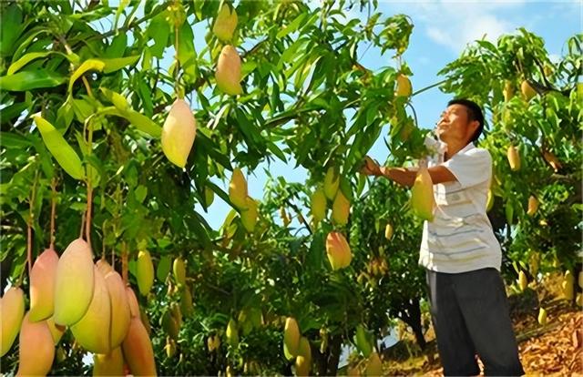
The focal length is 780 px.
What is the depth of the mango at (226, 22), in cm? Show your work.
Endpoints: (231, 6), (218, 39)
Physical span ≈ 6.4 cm
Apparent span = √((231 - 218)² + (39 - 6)²) = 35 px
Distance from the camera = focal length · physical span / apparent span = 780 · 6.4 / 35 = 142.6 cm
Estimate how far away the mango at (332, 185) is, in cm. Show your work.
Endpoints: (333, 167), (329, 199)
Physical span ≈ 7.5 cm
Apparent span = √((333 - 329)² + (199 - 167)²) = 32 px
Distance from the camera = focal length · physical span / apparent span = 780 · 7.5 / 32 = 182.8 cm
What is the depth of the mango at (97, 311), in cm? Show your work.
Endpoints: (95, 266), (92, 352)
Physical span ≈ 11.0 cm
Apparent span = √((95 - 92)² + (352 - 266)²) = 86 px
Distance from the camera = focal length · physical span / apparent span = 780 · 11.0 / 86 = 99.8 cm
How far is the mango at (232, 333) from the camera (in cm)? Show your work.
Endpoints: (231, 318), (233, 345)
Physical span ≈ 11.0 cm
Apparent span = √((233 - 231)² + (345 - 318)²) = 27 px
Distance from the camera = focal length · physical span / apparent span = 780 · 11.0 / 27 = 317.8 cm
